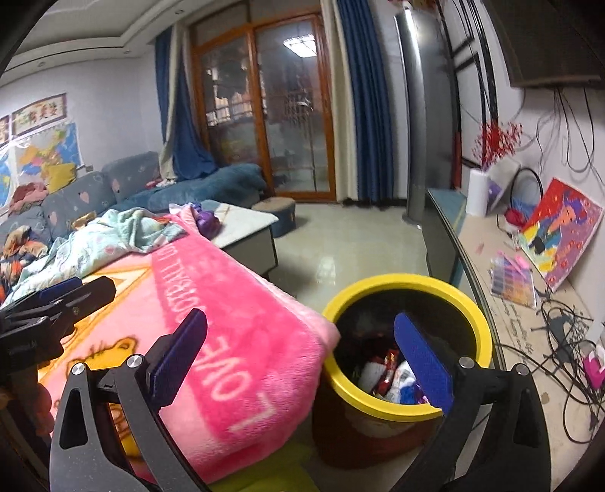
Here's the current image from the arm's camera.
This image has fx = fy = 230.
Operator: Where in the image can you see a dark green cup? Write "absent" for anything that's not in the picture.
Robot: absent
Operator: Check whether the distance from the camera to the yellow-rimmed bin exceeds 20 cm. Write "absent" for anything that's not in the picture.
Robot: yes
